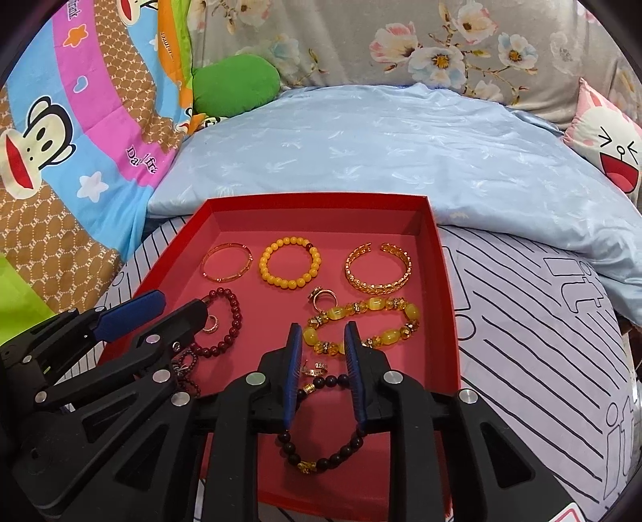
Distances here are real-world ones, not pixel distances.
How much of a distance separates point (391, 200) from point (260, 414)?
20.6 cm

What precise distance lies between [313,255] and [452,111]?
649 millimetres

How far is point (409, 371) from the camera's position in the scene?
15.2cm

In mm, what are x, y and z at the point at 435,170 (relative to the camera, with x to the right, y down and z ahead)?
(144, -128, 275)

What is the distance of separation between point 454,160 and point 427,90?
628 mm

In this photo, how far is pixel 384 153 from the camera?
1.045 feet

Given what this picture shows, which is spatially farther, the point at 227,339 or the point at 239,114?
the point at 239,114

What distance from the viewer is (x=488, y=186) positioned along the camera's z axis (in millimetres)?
243

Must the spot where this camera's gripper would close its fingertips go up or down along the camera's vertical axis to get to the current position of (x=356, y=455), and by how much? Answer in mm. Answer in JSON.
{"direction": "down", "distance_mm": 75}

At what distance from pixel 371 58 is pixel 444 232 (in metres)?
0.84

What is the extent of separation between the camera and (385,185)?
0.26 m

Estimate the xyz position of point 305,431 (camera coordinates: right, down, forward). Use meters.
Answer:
(-0.011, 0.101, 0.133)

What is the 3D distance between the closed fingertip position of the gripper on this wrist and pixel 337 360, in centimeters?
4.6

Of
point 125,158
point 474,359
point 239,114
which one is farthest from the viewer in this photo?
point 239,114

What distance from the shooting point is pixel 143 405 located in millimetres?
52

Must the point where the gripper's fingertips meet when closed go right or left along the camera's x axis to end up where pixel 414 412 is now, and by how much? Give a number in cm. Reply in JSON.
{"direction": "right", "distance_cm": 2.5}

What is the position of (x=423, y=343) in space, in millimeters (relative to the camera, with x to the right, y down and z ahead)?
(73, 52, 163)

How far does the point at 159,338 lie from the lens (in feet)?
0.29

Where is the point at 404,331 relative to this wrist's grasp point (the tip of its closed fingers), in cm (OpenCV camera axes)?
(5.7, 0.6, 3.6)

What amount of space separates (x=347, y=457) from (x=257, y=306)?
141 millimetres

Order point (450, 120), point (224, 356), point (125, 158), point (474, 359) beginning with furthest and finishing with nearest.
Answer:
point (450, 120), point (125, 158), point (224, 356), point (474, 359)

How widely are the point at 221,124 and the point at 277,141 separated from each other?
0.39 metres

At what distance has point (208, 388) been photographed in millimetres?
158

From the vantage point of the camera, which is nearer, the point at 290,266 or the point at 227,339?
the point at 227,339

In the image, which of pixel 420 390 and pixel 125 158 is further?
pixel 125 158

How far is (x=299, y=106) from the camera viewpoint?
61.5 cm

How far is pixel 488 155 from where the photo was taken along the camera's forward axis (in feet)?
1.02
